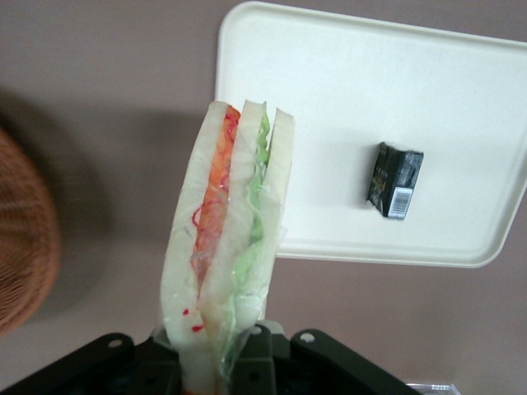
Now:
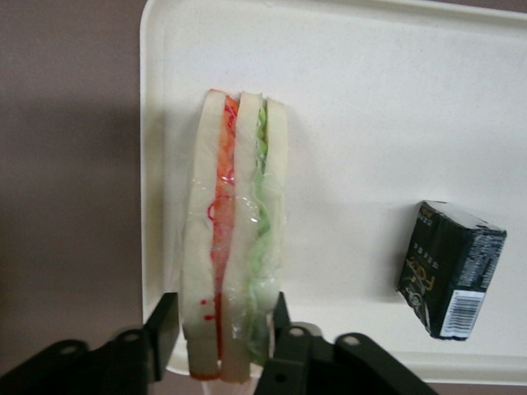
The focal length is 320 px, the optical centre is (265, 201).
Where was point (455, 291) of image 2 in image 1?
[396, 187]
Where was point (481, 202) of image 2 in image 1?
[418, 143]
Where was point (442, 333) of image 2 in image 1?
[389, 214]
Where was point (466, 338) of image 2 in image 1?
[403, 218]
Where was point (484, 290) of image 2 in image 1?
[412, 187]
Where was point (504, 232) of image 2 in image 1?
[422, 153]
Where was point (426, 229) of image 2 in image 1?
[383, 156]
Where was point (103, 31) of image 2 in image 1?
[194, 34]
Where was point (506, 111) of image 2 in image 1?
[431, 86]
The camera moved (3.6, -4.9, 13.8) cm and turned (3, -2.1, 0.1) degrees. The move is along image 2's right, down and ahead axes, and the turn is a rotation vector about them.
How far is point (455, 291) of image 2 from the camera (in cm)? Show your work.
Match in image 1: (396, 187)
Lens distortion: small
Corrected for the turn = (396, 187) rotated by (-3, 2.1, -0.1) degrees = (410, 203)
Disparity in y = 203 - 291 = -88 px
Pixels from centre = 203 - 201 = 2 px
Depth = (focal length × move down - pixels from centre × move ahead) / disparity = (320 × (-4.9) - 2 × 13.8) / (-88) = (-1568 - 27.6) / (-88) = -1595.6 / (-88) = 18.1 cm
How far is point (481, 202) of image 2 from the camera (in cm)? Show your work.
Match in image 1: (418, 143)
Lens distortion: small
Corrected for the turn = (418, 143) rotated by (-3, 2.1, -0.1) degrees = (431, 159)
Disparity in x = 431 - 481 = -50 px
Pixels from centre = 431 - 265 = 166 px
Depth = (focal length × move right - pixels from centre × move ahead) / disparity = (320 × 3.6 - 166 × 13.8) / (-50) = (1152 - 2290.8) / (-50) = -1138.8 / (-50) = 22.8 cm
